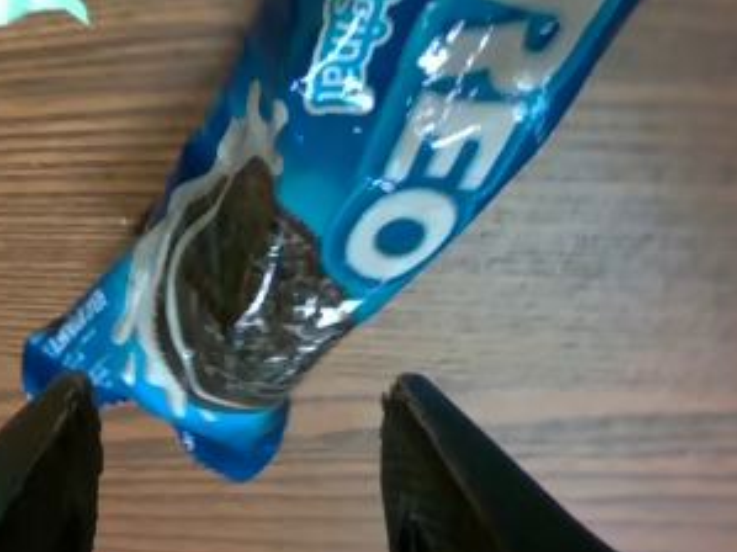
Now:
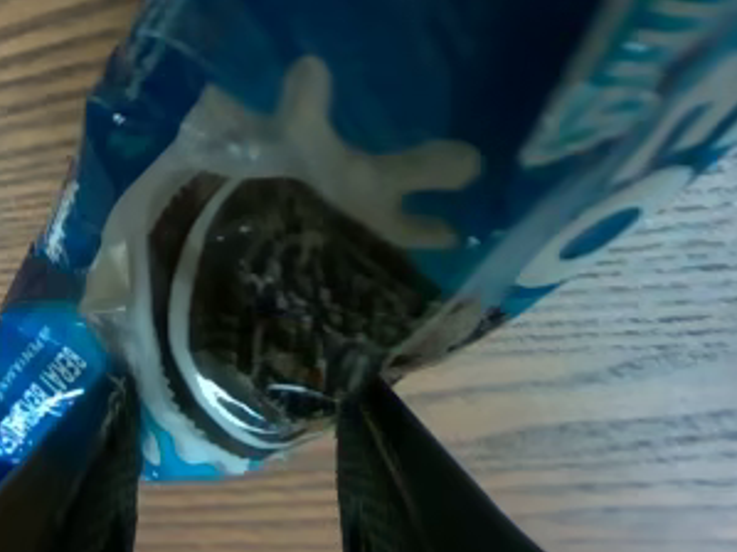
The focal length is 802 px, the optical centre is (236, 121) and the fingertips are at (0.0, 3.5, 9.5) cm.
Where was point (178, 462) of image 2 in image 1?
[144, 382]
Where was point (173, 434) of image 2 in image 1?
[147, 356]
